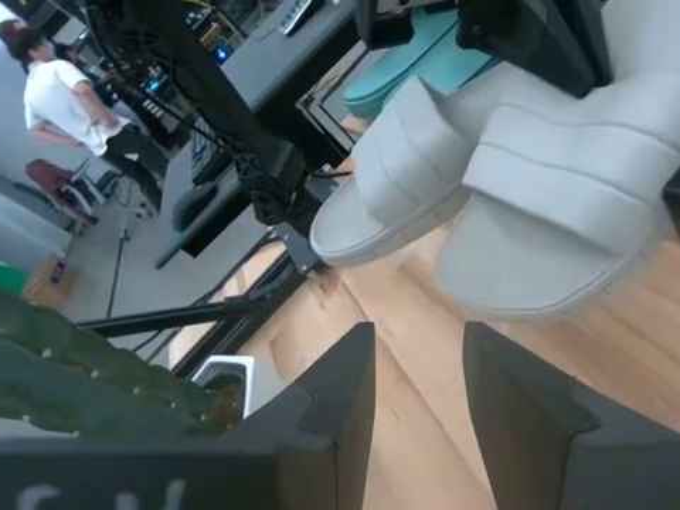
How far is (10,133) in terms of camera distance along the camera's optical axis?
5.377 metres

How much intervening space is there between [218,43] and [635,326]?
406.7cm

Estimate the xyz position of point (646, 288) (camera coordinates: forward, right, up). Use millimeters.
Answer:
(336, 239, -26)

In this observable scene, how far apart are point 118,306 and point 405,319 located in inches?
170.13

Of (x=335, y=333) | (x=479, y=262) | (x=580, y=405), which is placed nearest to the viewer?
(x=580, y=405)

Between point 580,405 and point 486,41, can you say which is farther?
point 486,41

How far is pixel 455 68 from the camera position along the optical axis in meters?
0.388

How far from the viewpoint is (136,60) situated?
47.6cm

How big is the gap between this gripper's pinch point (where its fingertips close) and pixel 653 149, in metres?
0.147

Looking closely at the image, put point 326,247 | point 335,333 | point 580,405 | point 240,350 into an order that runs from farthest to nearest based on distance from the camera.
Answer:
point 240,350 → point 335,333 → point 326,247 → point 580,405

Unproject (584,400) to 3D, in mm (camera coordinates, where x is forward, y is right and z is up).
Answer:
(65, 36, -22)

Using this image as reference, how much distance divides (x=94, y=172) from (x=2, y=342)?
5.905 meters

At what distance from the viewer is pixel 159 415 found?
0.338 metres

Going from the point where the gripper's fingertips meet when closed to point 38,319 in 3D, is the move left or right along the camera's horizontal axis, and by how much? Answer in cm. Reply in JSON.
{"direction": "left", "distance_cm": 20.9}

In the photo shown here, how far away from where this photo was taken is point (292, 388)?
7.1cm

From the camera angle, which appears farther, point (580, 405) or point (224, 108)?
point (224, 108)

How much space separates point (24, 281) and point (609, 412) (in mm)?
7017

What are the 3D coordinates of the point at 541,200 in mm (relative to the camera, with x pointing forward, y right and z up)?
(203, 93, 25)

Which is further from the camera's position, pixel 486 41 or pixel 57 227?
pixel 57 227

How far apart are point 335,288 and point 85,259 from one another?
6.282m

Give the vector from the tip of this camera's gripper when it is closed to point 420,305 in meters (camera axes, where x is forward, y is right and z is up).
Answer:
(0.389, 0.068, -0.036)

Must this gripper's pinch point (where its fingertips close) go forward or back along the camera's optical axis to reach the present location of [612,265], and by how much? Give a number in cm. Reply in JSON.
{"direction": "forward", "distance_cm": 8.9}

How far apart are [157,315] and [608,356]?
1.790 ft

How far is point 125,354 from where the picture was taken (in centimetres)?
35.0

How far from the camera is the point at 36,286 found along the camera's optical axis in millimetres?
5632

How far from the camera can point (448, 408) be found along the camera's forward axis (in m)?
0.399

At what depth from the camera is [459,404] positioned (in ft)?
1.293
